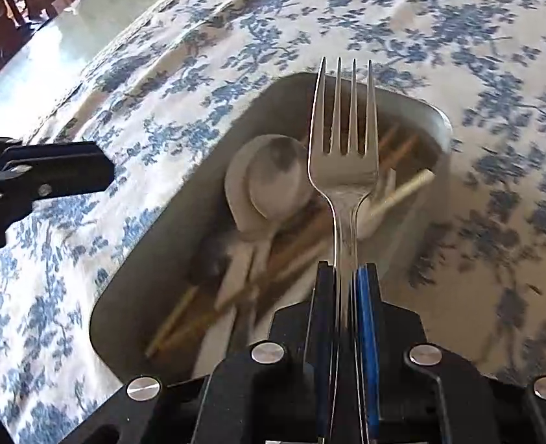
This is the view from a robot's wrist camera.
What's the depth to the metal tray near (141, 259)? I'd estimate 21.6 centimetres.
Report the depth difference of point (312, 13) with respect to the steel fork near (343, 156). That's about 22.6 centimetres.
What distance is there between the steel fork near (343, 156) and point (478, 304)? Best guess: 11.5 centimetres.
From where the camera stands, is point (478, 304) or point (471, 72) closer? Point (478, 304) is closer to the camera.
